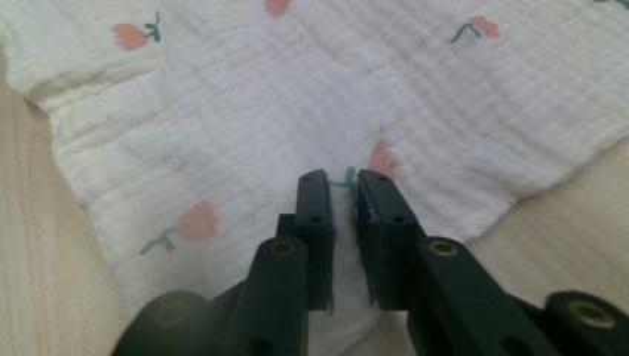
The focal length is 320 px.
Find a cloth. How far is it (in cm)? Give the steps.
Location: (223, 126)
Endpoints: (54, 157), (592, 157)
Size in pixels = 592 - 54 = 538 px
Actual size ~ 18.7 cm
Distance from the camera = focal length * actual size / size in pixels = 320 * 18.7 / 538 = 11.1 cm
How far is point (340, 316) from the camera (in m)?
0.081
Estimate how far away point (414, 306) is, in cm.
6.8
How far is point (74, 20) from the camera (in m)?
0.148
